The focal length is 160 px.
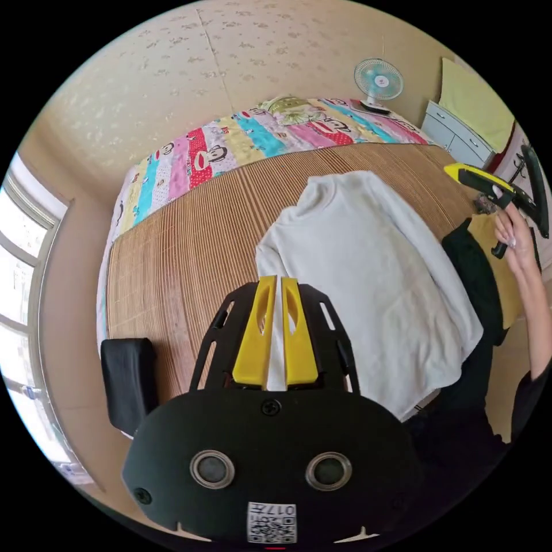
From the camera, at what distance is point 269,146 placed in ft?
2.374

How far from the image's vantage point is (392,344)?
1.198 feet

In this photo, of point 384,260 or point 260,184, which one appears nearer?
point 384,260

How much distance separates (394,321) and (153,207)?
120.8cm

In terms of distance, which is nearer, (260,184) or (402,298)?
(402,298)

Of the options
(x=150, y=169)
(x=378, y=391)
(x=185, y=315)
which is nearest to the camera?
(x=378, y=391)

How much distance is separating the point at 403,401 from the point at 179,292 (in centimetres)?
81.0

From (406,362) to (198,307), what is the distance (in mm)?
658

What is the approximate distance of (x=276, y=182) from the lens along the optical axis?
60.9 cm

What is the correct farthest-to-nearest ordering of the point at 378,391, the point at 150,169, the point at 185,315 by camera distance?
1. the point at 150,169
2. the point at 185,315
3. the point at 378,391

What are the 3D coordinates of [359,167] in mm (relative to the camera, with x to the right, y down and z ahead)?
(387, -543, 603)

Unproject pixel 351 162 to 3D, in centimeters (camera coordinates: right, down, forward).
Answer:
(35.3, -57.7, 61.8)

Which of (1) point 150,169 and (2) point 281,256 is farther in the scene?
(1) point 150,169

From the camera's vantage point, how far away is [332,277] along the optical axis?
17.39 inches

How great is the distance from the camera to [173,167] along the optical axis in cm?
81.3

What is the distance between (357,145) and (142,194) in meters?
1.389

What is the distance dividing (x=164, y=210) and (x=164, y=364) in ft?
2.373

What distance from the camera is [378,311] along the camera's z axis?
400mm

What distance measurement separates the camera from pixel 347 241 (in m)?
0.466

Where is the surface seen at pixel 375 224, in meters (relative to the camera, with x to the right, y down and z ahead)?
(0.326, -0.191, 0.471)

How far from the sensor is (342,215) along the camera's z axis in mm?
493

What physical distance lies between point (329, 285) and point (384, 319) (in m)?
0.189

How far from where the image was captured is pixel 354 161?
2.032 ft
